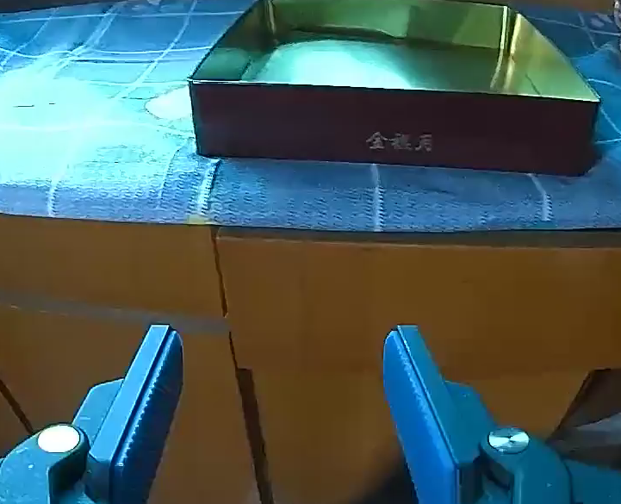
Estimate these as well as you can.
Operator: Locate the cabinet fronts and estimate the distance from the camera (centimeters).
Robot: x=431, y=309, 34.4 cm
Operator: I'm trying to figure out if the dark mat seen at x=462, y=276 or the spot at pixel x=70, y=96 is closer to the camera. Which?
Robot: I don't see any dark mat in this image.
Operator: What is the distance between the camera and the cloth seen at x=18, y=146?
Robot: About 36.4 cm from the camera.
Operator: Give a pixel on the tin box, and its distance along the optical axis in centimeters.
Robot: x=394, y=129, 31.9 cm
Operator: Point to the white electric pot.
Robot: I'd need a view that shows the white electric pot, and this one doesn't.
